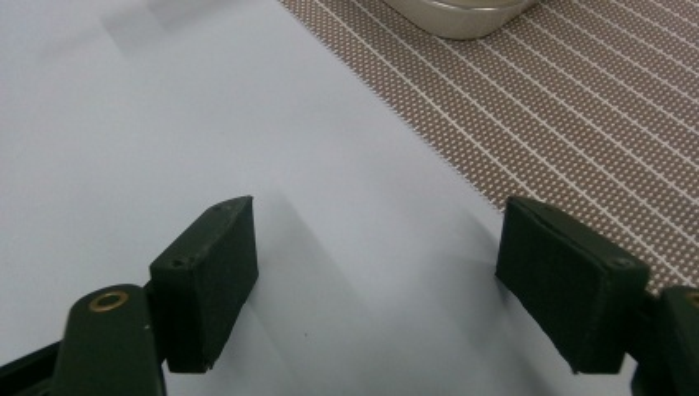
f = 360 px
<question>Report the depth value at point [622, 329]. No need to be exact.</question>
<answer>Approximately 62 millimeters</answer>
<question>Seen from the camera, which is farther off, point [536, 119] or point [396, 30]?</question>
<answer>Point [396, 30]</answer>
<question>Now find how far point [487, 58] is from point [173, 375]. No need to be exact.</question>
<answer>Approximately 146 millimeters</answer>
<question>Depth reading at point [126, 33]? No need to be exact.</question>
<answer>Approximately 148 millimeters</answer>
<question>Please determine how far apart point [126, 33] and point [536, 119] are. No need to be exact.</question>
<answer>Approximately 166 millimeters</answer>
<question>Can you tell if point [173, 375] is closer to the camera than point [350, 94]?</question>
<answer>Yes</answer>
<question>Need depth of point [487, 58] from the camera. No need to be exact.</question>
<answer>Approximately 140 millimeters</answer>
